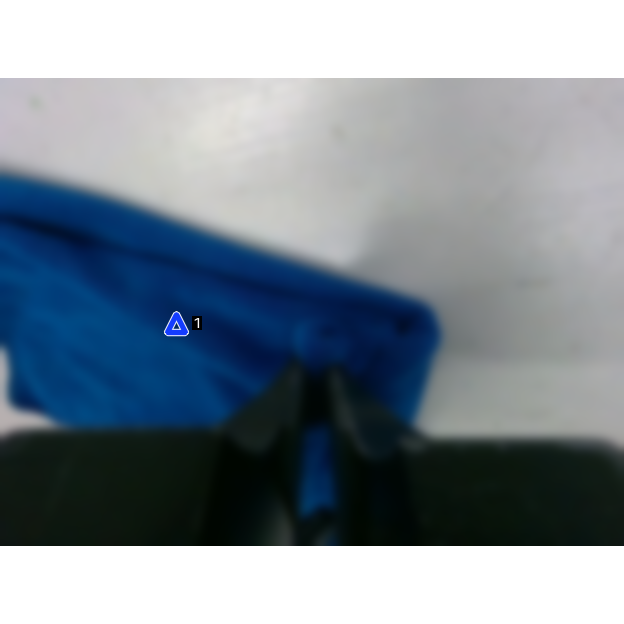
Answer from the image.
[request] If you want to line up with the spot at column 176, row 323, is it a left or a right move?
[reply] left
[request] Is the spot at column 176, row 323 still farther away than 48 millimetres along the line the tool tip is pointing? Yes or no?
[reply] No
